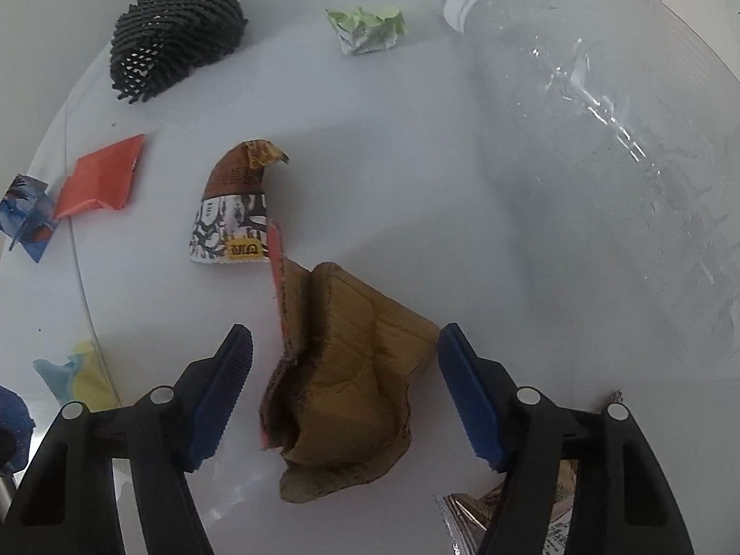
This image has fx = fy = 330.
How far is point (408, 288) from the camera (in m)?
0.135
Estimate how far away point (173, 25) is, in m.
0.171
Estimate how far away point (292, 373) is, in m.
0.096
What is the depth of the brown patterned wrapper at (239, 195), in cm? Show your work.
Actual span ≈ 5.5 cm
Opposite edges: (226, 263), (251, 140)
Span in pixels = √((251 − 226)² + (263 − 140)²) = 126 px
Depth = focal length × actual span / span in pixels = 330 × 5.5 / 126 = 14.4 cm
